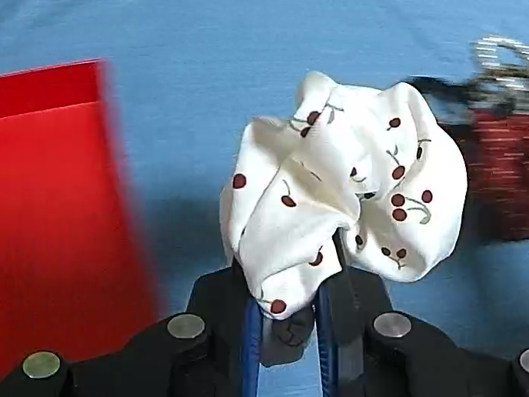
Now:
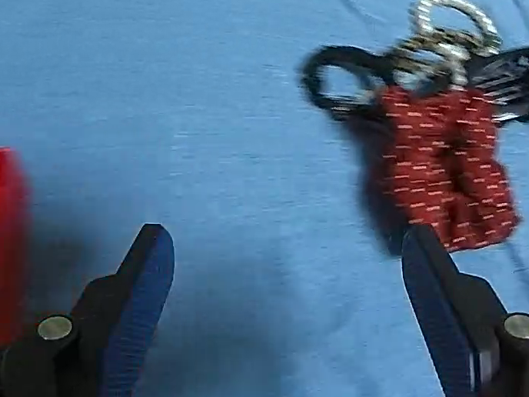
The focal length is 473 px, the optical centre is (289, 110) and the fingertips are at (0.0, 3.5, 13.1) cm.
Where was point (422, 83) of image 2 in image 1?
[493, 108]
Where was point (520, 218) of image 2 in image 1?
out of view
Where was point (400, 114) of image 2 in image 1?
[484, 130]
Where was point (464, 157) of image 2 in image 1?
out of view
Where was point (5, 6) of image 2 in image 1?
[113, 26]
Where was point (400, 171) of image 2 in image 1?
[486, 174]
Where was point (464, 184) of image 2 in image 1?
out of view
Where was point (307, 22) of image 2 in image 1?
[386, 55]
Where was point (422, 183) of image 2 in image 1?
[503, 184]
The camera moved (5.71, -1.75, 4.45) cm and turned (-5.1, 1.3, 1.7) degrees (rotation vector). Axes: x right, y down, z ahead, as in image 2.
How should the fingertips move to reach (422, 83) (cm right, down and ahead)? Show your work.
Match in image 1: (493, 108)
Lens distortion: too large to triangulate
Estimated depth: about 27.4 cm
Right of the camera: about 7.9 cm
Down from the camera: about -1.6 cm
Offset = (right, down, depth) - fingertips = (7.9, -1.6, 27.4) - (0.0, 3.5, 13.1) = (7.9, -5.1, 14.3) cm
Would closing now pinch that exact spot? no
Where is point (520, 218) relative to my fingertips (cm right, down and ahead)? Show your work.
Match in image 1: out of view, so can't triangulate
Estimated depth: about 22.1 cm
Right of the camera: about 12.1 cm
Down from the camera: about 5.7 cm
Offset = (right, down, depth) - fingertips = (12.1, 5.7, 22.1) - (0.0, 3.5, 13.1) = (12.1, 2.2, 9.0) cm
Would closing now pinch that exact spot? no
